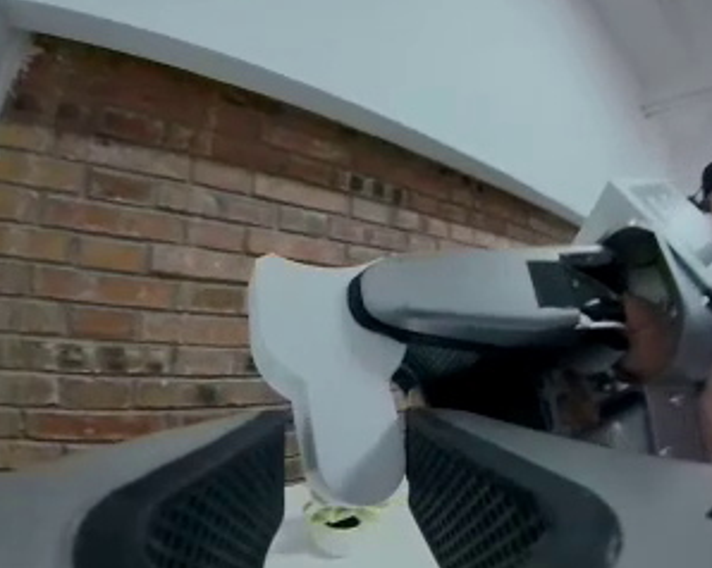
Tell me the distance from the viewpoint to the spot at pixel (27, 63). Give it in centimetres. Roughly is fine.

~40 centimetres

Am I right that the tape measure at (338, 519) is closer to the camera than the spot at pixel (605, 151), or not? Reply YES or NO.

YES

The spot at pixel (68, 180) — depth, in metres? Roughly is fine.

~0.47 metres

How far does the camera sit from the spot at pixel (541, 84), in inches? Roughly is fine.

~45 inches

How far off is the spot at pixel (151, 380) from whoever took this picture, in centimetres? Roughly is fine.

~56 centimetres

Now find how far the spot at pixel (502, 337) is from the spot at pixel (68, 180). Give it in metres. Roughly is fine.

~0.64 metres

